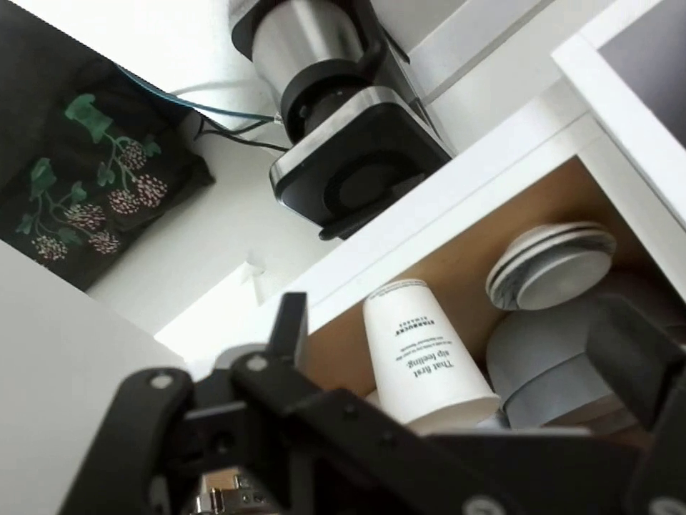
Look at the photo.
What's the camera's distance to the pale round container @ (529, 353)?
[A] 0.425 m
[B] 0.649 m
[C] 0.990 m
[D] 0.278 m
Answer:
A
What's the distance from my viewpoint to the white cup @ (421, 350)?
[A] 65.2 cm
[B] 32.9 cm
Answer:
B
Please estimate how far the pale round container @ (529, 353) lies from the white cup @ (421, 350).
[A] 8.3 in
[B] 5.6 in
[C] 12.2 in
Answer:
B
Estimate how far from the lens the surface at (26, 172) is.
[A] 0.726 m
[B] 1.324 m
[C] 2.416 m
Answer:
B
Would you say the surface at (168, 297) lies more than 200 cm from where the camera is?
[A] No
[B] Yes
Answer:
A
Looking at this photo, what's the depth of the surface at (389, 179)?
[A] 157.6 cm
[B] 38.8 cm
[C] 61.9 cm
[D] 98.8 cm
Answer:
C
